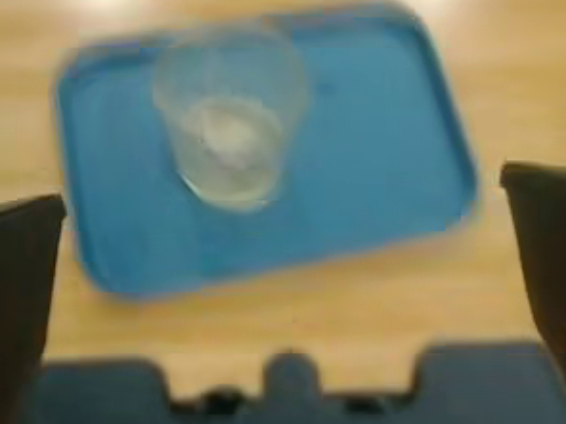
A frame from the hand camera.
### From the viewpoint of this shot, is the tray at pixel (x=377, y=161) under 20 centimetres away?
No

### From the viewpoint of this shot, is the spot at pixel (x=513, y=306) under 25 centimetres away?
No

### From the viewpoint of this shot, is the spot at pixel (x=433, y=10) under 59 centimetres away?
Yes

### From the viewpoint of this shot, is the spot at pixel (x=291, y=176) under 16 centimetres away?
No

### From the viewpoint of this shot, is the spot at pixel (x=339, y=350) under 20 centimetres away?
No

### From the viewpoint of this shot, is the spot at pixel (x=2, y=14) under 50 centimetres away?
Yes

